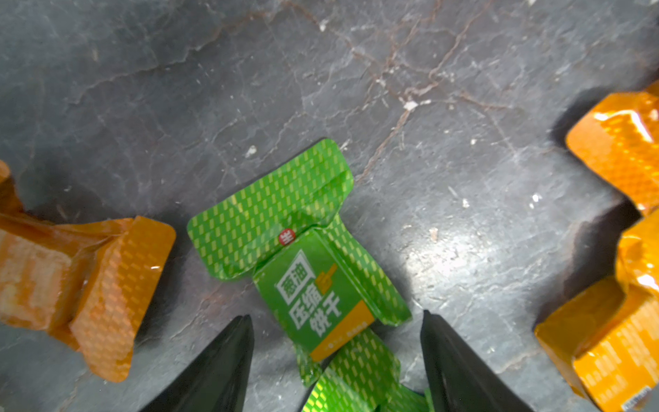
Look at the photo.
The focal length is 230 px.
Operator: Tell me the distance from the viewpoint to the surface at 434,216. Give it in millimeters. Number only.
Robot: 105
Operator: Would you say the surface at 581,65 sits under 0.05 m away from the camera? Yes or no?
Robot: No.
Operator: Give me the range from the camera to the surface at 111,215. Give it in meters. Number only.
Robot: 0.106
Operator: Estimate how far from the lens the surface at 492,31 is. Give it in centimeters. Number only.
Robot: 9.6
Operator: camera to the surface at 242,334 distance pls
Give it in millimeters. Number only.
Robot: 90
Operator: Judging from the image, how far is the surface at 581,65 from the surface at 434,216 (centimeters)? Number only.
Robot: 8.7
